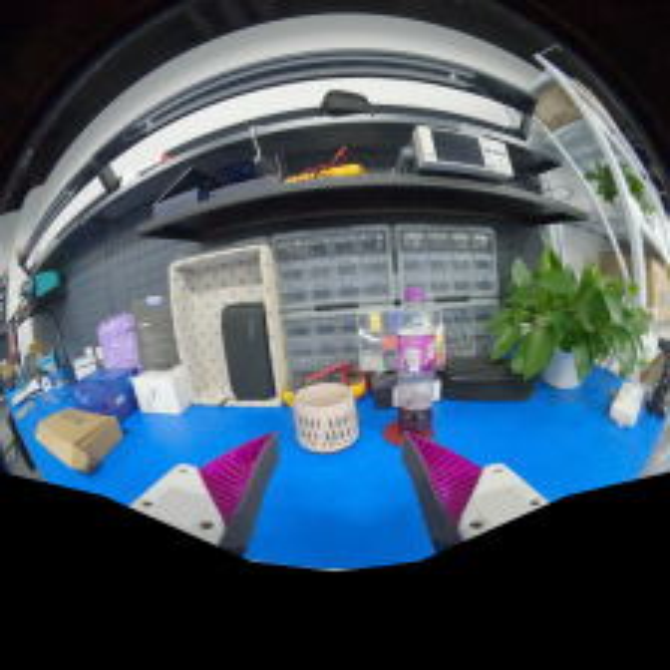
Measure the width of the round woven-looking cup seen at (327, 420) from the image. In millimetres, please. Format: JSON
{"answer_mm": 84}
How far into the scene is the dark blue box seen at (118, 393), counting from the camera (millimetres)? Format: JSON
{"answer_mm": 459}
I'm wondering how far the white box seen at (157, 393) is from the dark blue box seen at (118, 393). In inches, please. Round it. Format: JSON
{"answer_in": 5}
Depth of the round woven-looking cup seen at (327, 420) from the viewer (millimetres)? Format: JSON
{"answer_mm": 358}
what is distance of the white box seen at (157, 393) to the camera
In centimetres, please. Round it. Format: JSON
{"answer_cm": 51}
